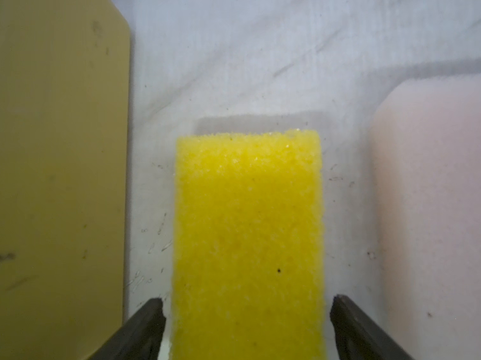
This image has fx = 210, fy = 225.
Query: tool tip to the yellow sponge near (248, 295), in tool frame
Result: Right 0 mm, up 8 mm, forward 0 mm.
